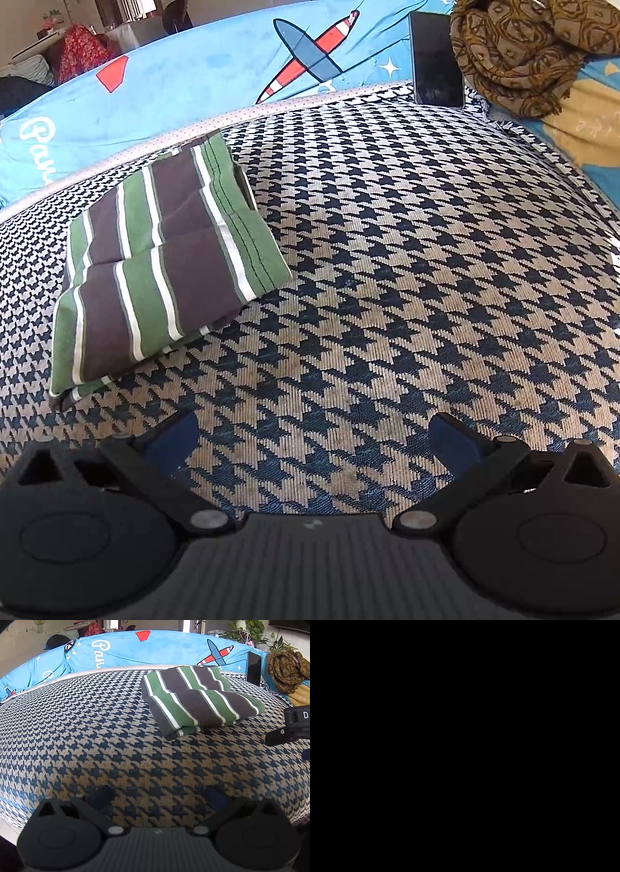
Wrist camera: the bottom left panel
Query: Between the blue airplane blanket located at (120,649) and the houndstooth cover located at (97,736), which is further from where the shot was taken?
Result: The blue airplane blanket, I'd say.
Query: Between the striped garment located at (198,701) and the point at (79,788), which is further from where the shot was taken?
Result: The striped garment located at (198,701), I'd say.
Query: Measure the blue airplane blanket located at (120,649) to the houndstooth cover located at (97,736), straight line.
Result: Somewhere around 46.3 cm.
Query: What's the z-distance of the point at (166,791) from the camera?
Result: Around 14.9 cm.
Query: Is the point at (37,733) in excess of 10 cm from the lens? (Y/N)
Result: Y.
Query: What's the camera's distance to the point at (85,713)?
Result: The depth is 26.4 cm.
